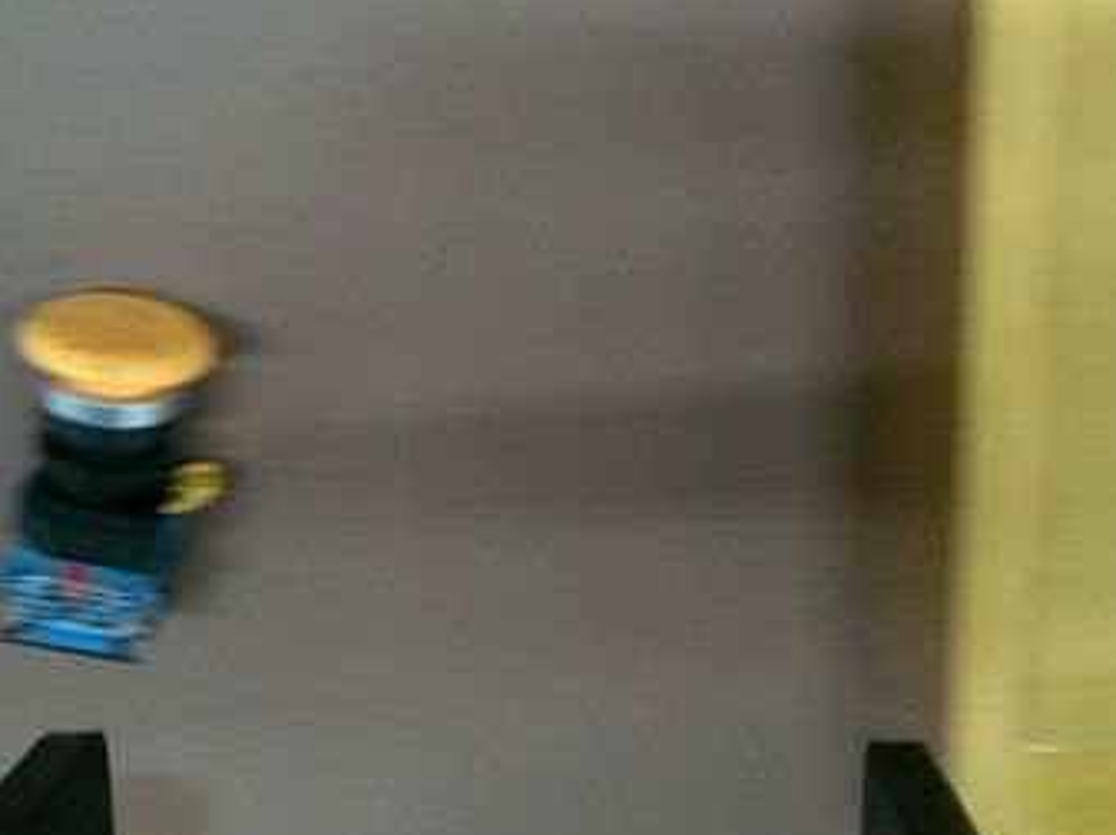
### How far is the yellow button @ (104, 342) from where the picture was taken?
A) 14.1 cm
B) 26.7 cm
B)

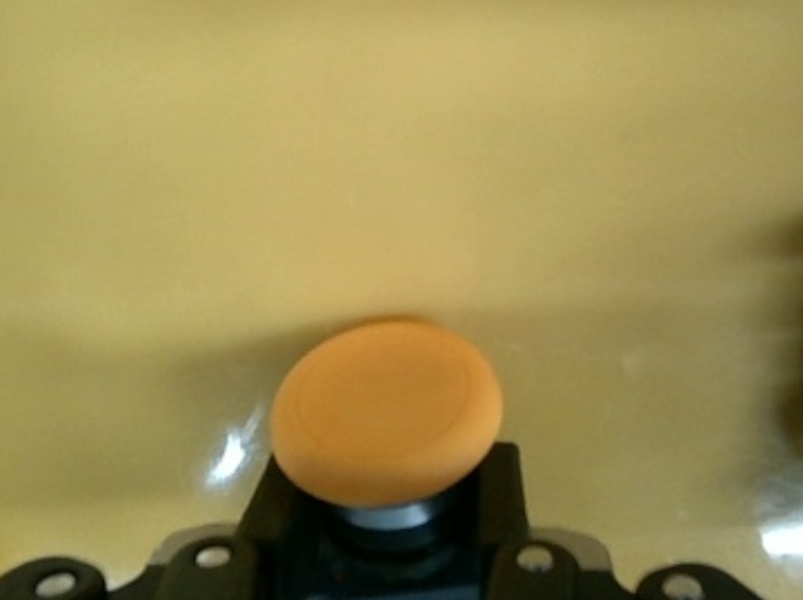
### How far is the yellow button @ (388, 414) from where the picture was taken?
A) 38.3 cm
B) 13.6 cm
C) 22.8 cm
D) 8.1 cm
B)

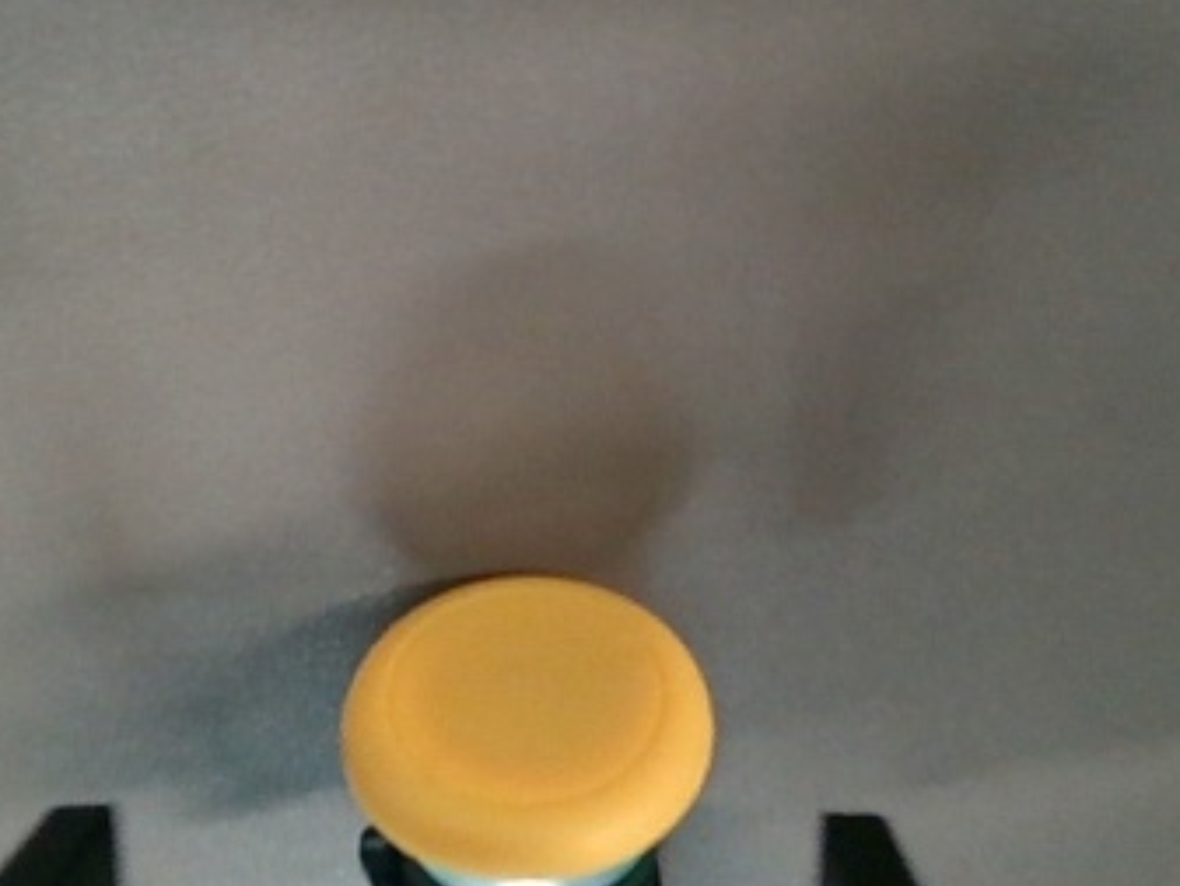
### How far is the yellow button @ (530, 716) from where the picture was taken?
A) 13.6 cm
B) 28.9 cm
A)

